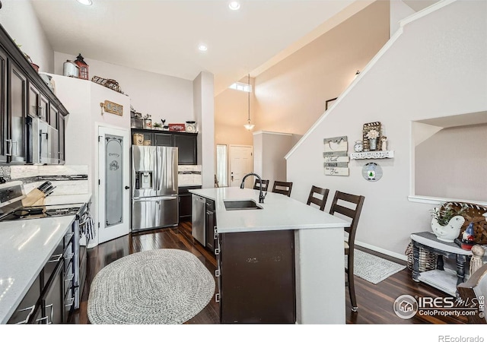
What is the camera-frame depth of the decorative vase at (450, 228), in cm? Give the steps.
Edges: (431, 221), (465, 221)
Actual size across the view ≈ 36.4 cm
Apparent size = 465 - 431 = 34 px
Focal length ≈ 220 px
Depth = focal length × actual size / apparent size = 220 × 36.4 / 34 = 235.5 cm
